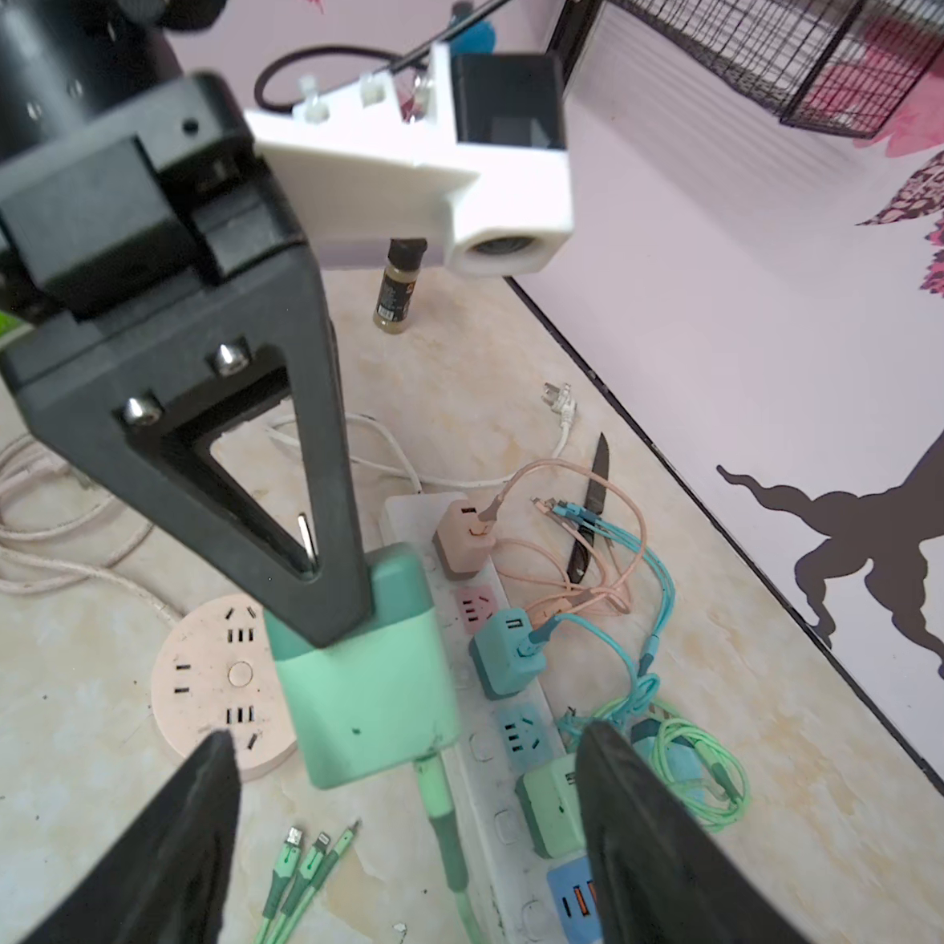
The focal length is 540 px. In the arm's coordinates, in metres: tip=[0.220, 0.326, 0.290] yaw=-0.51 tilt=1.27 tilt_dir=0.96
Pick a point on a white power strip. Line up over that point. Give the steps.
White power strip: at (481, 742)
Spot straight below the gripper: (250, 942)
Gap right in the image ~ 0.123 m
Gap up in the image ~ 0.093 m
Image right, in the arm's axes = (cos(yaw), sin(yaw)) = (cos(-0.51), sin(-0.51)) = (0.873, -0.488)
Image up, in the arm's axes = (-sin(yaw), cos(yaw)) = (0.488, 0.873)
Move = gap right * image right + gap up * image up = 0.123 * (0.873, -0.488) + 0.093 * (0.488, 0.873) = (0.153, 0.021) m
Goal = tip + move = (0.220, 0.326) + (0.153, 0.021) = (0.373, 0.347) m
Length of the move = sqrt(0.153**2 + 0.021**2) = 0.154 m
Lined up to begin with (within 0.02 m)? 0.154 >= 0.02, so no
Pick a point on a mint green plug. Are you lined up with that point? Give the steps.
Mint green plug: at (368, 698)
Spot straight below the gripper: (250, 942)
Gap right in the image ~ -0.002 m
Gap up in the image ~ 0.020 m
Image right, in the arm's axes = (cos(yaw), sin(yaw)) = (cos(-0.51), sin(-0.51)) = (0.873, -0.488)
Image up, in the arm's axes = (-sin(yaw), cos(yaw)) = (0.488, 0.873)
Move = gap right * image right + gap up * image up = -0.002 * (0.873, -0.488) + 0.020 * (0.488, 0.873) = (0.008, 0.018) m
Goal = tip + move = (0.220, 0.326) + (0.008, 0.018) = (0.228, 0.344) m
Length of the move = sqrt(0.008**2 + 0.018**2) = 0.01970 m
Lined up (within 0.02 m)? 0.01970 < 0.02, so yes
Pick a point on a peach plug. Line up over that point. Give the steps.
Peach plug: at (464, 535)
Spot straight below the gripper: (250, 942)
Gap right in the image ~ 0.100 m
Gap up in the image ~ 0.208 m
Image right, in the arm's axes = (cos(yaw), sin(yaw)) = (cos(-0.51), sin(-0.51)) = (0.873, -0.488)
Image up, in the arm's axes = (-sin(yaw), cos(yaw)) = (0.488, 0.873)
Move = gap right * image right + gap up * image up = 0.100 * (0.873, -0.488) + 0.208 * (0.488, 0.873) = (0.189, 0.133) m
Goal = tip + move = (0.220, 0.326) + (0.189, 0.133) = (0.409, 0.459) m
Length of the move = sqrt(0.189**2 + 0.133**2) = 0.231 m
Lined up to begin with (within 0.02 m)? 0.231 >= 0.02, so no
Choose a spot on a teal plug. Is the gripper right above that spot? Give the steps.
Teal plug: at (506, 650)
Spot straight below the gripper: (250, 942)
Gap right in the image ~ 0.125 m
Gap up in the image ~ 0.131 m
Image right, in the arm's axes = (cos(yaw), sin(yaw)) = (cos(-0.51), sin(-0.51)) = (0.873, -0.488)
Image up, in the arm's axes = (-sin(yaw), cos(yaw)) = (0.488, 0.873)
Move = gap right * image right + gap up * image up = 0.125 * (0.873, -0.488) + 0.131 * (0.488, 0.873) = (0.173, 0.053) m
Goal = tip + move = (0.220, 0.326) + (0.173, 0.053) = (0.393, 0.379) m
Length of the move = sqrt(0.173**2 + 0.053**2) = 0.181 m
Lined up (within 0.02 m)? 0.181 >= 0.02, so no
